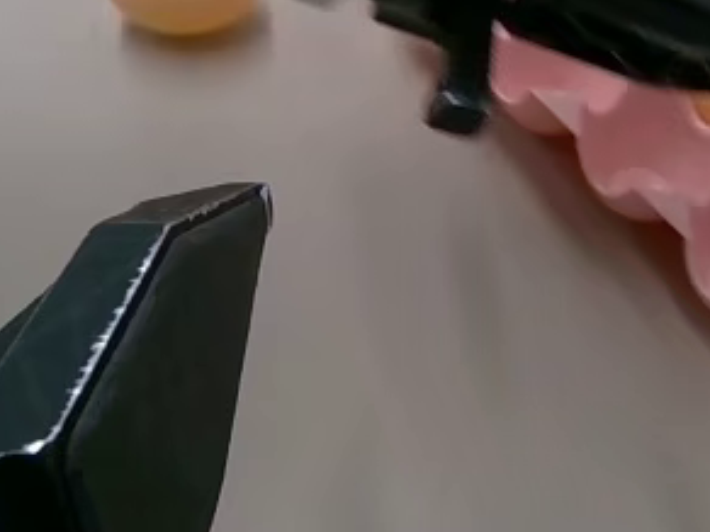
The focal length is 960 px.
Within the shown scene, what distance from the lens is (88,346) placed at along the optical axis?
2.68 inches

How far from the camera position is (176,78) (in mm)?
313

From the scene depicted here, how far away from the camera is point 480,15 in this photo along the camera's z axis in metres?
0.205

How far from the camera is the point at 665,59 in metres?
0.204

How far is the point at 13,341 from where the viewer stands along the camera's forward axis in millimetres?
69

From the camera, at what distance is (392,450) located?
234 mm

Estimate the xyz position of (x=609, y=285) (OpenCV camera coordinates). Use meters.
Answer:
(0.073, 0.006, 0.272)

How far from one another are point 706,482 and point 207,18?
0.672 feet

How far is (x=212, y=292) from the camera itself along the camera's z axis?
8.5cm

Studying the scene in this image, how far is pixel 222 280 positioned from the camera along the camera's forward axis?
0.089 meters

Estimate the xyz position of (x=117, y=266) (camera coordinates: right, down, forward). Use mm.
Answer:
(-17, 0, 75)

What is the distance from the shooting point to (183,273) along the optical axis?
0.078 m

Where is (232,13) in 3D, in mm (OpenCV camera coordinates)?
(-40, -83, 315)
